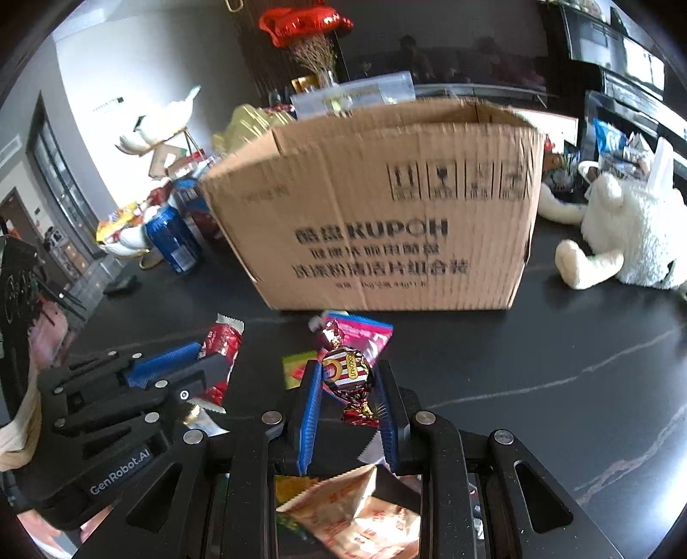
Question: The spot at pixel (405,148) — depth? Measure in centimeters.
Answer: Around 12cm.

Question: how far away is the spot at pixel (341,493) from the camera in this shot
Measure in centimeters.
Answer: Somewhere near 12cm.

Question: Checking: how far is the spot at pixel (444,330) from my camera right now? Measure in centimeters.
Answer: The camera is 21cm from the spot at pixel (444,330).

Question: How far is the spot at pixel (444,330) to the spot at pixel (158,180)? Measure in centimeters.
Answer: Just about 258cm.

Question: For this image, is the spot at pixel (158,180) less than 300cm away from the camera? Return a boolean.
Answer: true

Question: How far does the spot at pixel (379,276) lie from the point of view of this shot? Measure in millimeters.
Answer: Approximately 199mm.

